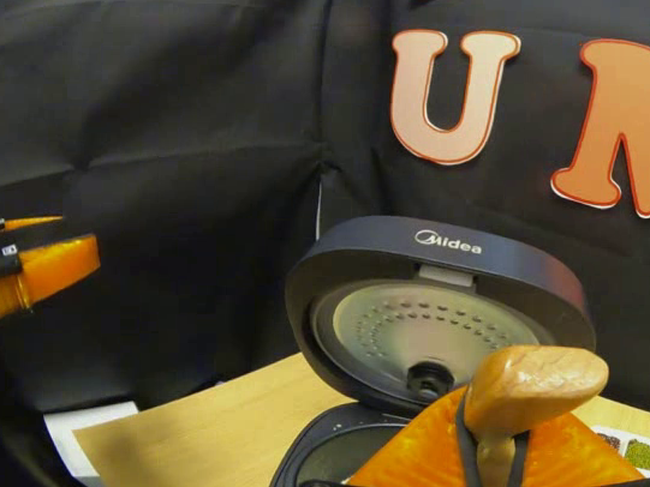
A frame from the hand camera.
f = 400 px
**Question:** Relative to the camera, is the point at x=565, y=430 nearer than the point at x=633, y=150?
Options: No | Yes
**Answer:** Yes

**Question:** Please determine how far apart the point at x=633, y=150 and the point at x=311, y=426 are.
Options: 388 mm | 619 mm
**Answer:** 619 mm

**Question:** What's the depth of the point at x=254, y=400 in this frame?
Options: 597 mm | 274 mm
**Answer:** 597 mm

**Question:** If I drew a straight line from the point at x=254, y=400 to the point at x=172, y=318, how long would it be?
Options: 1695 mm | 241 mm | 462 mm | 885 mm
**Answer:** 462 mm

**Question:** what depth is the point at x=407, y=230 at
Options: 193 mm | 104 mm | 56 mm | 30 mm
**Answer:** 193 mm

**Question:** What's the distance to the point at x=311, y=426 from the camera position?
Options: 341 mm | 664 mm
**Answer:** 341 mm

